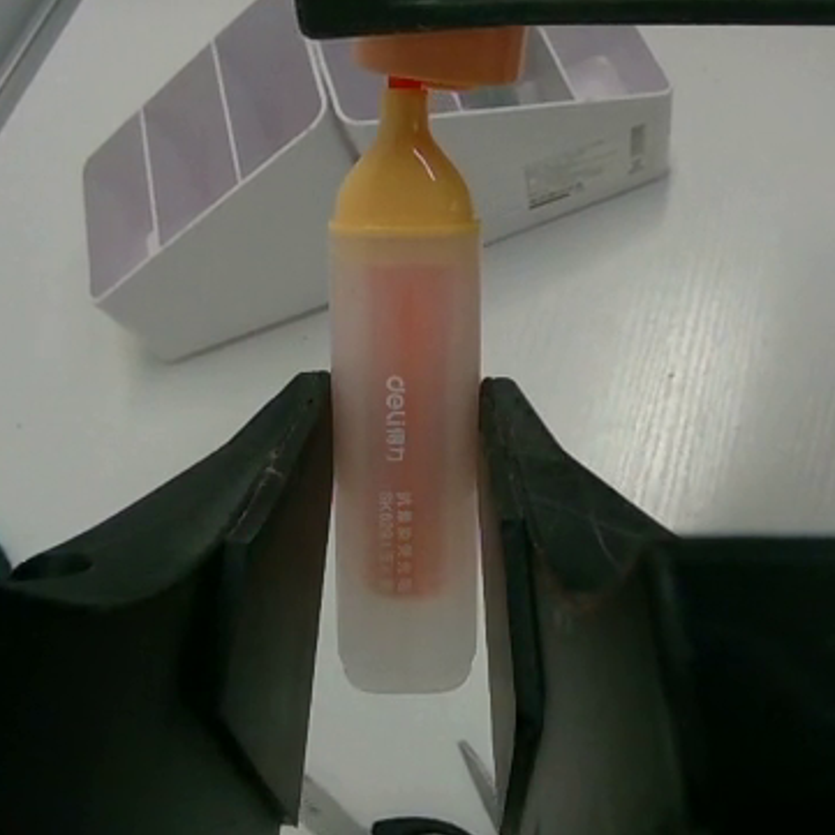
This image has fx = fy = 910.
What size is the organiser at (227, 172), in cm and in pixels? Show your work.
True span ≈ 13.0 cm
Edges: (167, 84), (261, 328)
Apparent span = √((261 - 167)² + (328 - 84)²) = 261 px
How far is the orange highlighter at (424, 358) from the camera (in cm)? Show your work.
True span ≈ 2.4 cm
Edges: (330, 351), (480, 363)
Apparent span = √((480 - 330)² + (363 - 351)²) = 150 px
Distance from the camera = focal length × true span / apparent span = 910 × 2.4 / 150 = 14.6 cm
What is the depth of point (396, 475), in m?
0.144
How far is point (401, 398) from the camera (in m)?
0.141
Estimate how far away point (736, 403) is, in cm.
41.4
